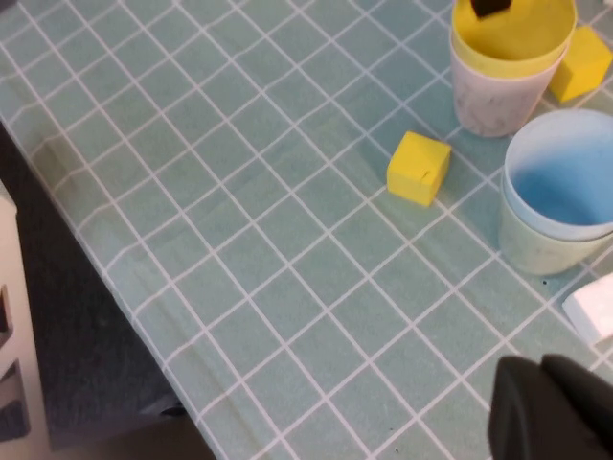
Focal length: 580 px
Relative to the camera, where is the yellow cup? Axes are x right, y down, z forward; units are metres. 0.150, -0.137, 0.410
